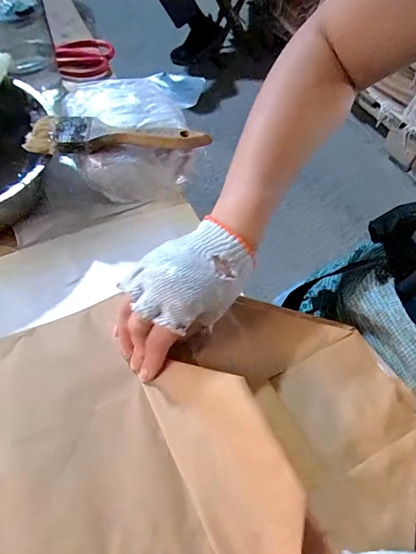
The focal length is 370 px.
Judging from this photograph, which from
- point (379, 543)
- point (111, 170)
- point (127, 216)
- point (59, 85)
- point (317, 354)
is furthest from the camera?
point (59, 85)

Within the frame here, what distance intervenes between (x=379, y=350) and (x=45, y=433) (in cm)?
28.6

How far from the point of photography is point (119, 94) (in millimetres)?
416

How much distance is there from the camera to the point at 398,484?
0.258 metres

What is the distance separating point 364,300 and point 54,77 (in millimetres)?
503

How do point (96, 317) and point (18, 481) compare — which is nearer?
point (18, 481)

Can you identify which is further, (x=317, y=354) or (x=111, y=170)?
(x=111, y=170)

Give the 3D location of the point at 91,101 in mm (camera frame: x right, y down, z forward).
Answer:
(-126, -189, 413)

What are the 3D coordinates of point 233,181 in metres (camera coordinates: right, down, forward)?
(0.023, -0.084, 0.330)

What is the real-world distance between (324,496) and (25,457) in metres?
0.220

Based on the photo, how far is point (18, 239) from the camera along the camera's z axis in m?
0.396

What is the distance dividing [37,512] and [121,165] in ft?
0.978

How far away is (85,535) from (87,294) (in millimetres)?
200

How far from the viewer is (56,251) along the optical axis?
1.289 ft

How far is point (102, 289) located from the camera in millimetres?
363

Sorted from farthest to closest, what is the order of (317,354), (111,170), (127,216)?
(127,216) → (111,170) → (317,354)

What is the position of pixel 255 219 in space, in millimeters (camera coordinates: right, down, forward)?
(42, -50, 324)

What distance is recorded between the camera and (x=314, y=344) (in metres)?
0.318

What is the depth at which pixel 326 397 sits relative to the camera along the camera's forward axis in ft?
0.985

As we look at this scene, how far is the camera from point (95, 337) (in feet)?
1.092

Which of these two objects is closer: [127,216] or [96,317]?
[96,317]

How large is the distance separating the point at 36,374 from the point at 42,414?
0.035m

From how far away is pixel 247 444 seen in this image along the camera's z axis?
0.253 metres
